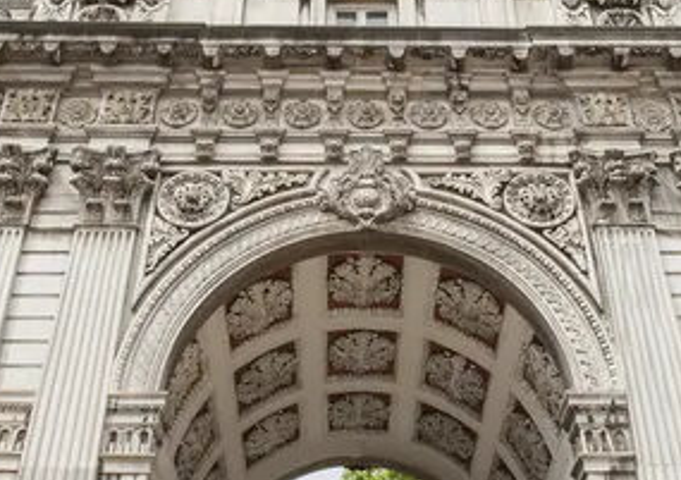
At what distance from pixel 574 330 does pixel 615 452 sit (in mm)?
1592

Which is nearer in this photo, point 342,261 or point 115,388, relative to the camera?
point 115,388

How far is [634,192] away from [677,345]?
7.45 feet

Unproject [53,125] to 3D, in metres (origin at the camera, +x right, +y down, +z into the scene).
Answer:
(-4.06, -1.63, 13.72)

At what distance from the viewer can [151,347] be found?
1217cm

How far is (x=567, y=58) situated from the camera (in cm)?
1393

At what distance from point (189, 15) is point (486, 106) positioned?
4942 mm

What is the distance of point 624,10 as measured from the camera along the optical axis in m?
15.1

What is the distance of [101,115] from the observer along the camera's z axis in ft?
45.6

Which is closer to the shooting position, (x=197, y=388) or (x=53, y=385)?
(x=53, y=385)

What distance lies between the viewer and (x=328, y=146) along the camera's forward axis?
13.6 m

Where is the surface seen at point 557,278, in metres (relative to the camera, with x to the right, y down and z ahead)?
(2.84, 0.49, 12.71)

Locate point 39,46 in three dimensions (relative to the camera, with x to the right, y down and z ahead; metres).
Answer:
(-4.35, -2.80, 13.92)

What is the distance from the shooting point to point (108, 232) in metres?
12.9

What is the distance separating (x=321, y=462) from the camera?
18.1 metres

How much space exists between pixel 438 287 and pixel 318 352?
101 inches

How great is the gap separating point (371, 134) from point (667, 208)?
422 cm

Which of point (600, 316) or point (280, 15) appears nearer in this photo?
point (600, 316)

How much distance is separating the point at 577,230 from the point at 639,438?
2921 mm

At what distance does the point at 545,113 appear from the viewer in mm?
14015

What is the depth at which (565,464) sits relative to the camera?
13017mm
